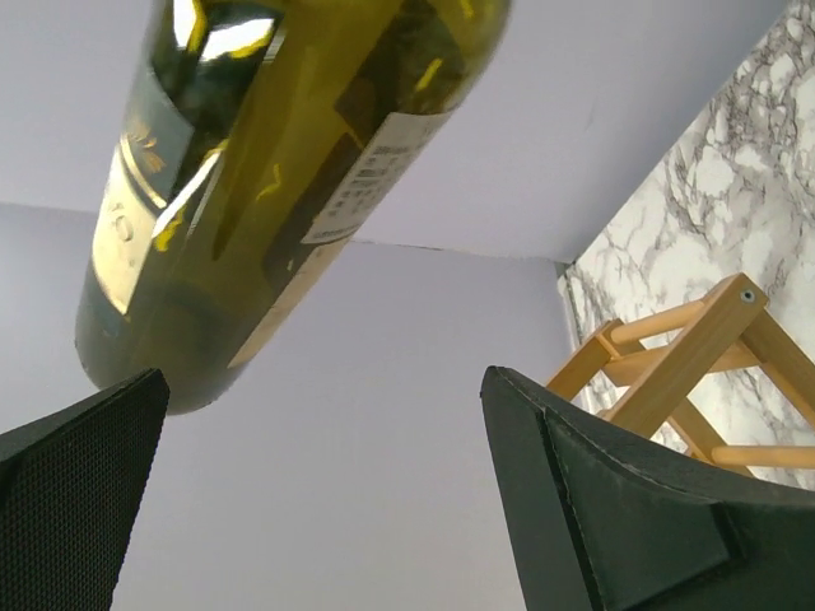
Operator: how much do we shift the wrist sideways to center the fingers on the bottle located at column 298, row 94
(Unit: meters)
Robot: Best guess: 0.003 meters left.
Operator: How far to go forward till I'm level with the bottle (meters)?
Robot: Around 0.022 meters forward.
